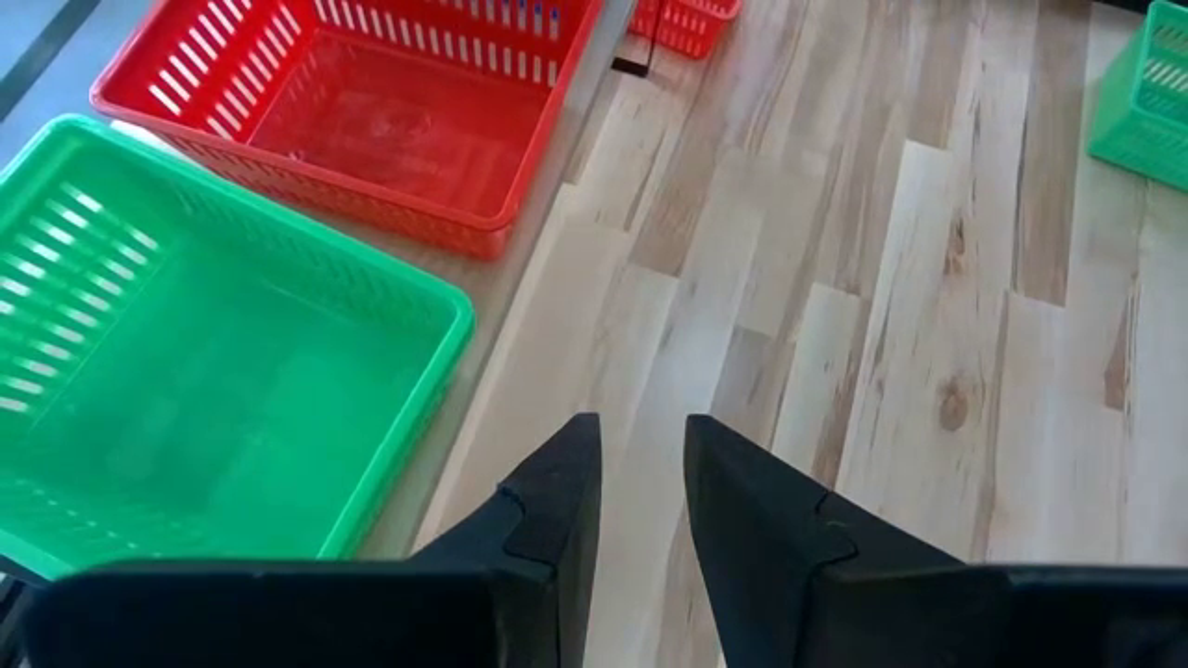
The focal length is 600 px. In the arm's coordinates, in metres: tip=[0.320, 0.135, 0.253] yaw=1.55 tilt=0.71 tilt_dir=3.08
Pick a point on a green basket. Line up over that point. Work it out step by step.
Green basket: at (205, 353)
Where the gripper would land: (601, 529)
Offset right in the image ≈ -0.157 m
Offset up in the image ≈ 0.055 m
Image right, in the arm's axes = (cos(yaw), sin(yaw)) = (cos(1.55), sin(1.55)) = (0.021, 1.000)
Image up, in the arm's axes = (-sin(yaw), cos(yaw)) = (-1.000, 0.021)
Move = offset right × image right + offset up × image up = -0.157 × (0.021, 1.000) + 0.055 × (-1.000, 0.021) = (-0.058, -0.156) m
Goal = tip + move = (0.320, 0.135) + (-0.058, -0.156) = (0.262, -0.021) m
Distance to move = √((-0.058)² + (-0.156)²) = 0.166 m
Lined up before the move (within 0.02 m)? 0.166 ≥ 0.02, so no
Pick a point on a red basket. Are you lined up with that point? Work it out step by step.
Red basket: at (353, 112)
Where the gripper would land: (601, 529)
Offset right in the image ≈ -0.121 m
Offset up in the image ≈ 0.178 m
Image right, in the arm's axes = (cos(yaw), sin(yaw)) = (cos(1.55), sin(1.55)) = (0.021, 1.000)
Image up, in the arm's axes = (-sin(yaw), cos(yaw)) = (-1.000, 0.021)
Move = offset right × image right + offset up × image up = -0.121 × (0.021, 1.000) + 0.178 × (-1.000, 0.021) = (-0.181, -0.117) m
Goal = tip + move = (0.320, 0.135) + (-0.181, -0.117) = (0.139, 0.018) m
Distance to move = √((-0.181)² + (-0.117)²) = 0.216 m
Lined up (within 0.02 m)? 0.216 ≥ 0.02, so no
